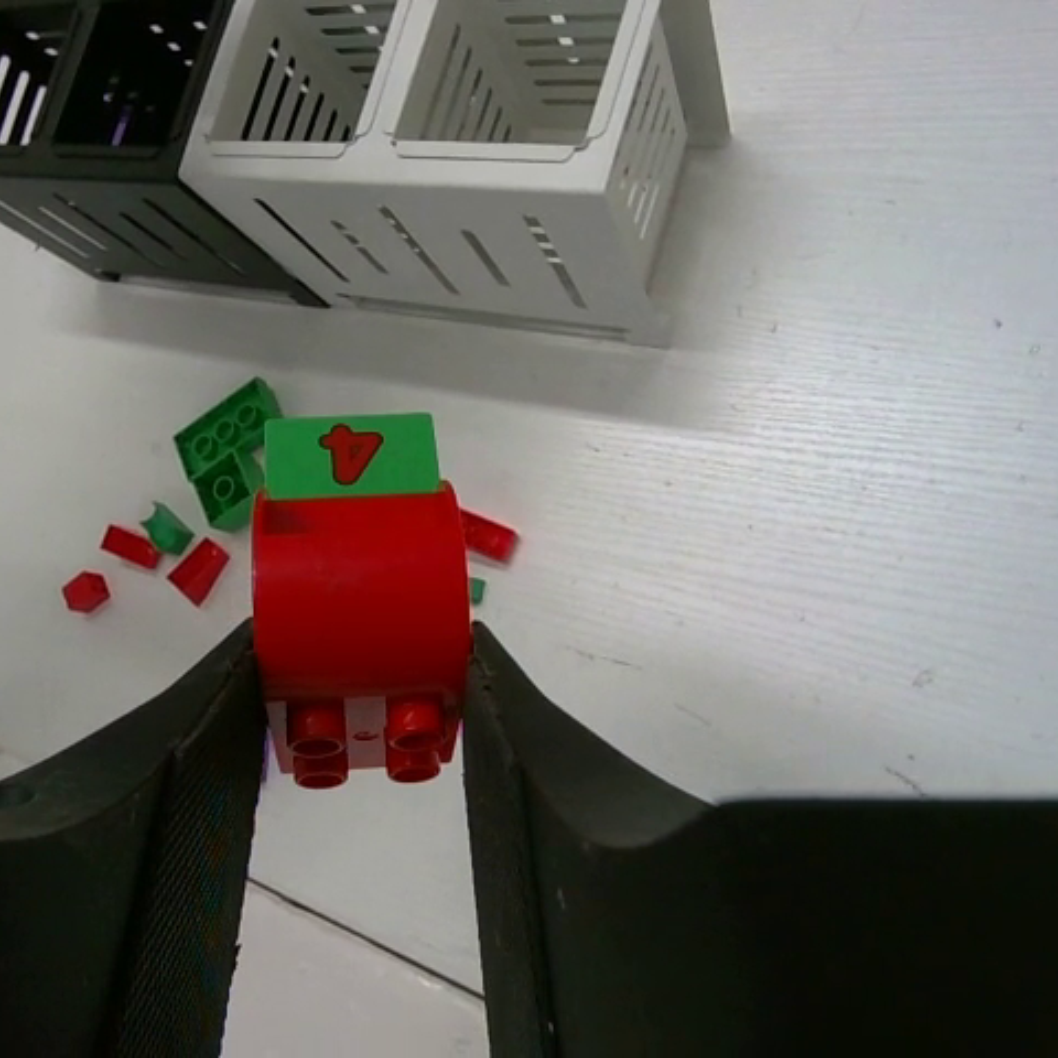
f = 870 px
Facing the camera, which way do I nudge the red lego at (195,574) so it gets nearer the green brick at (382,452), my right or left? left
If this photo were mirrored by mistake, on which side of the green brick at (382,452) would the red lego at (195,574) appear, left or right? right
If depth keying removed only the more distant of the green brick at (382,452) and the red lego at (195,574), would the red lego at (195,574) stay in the picture? no
Comparing closeness to the camera, which of these claims is accurate: the red lego at (195,574) is nearer or the green brick at (382,452) is nearer? the green brick is nearer
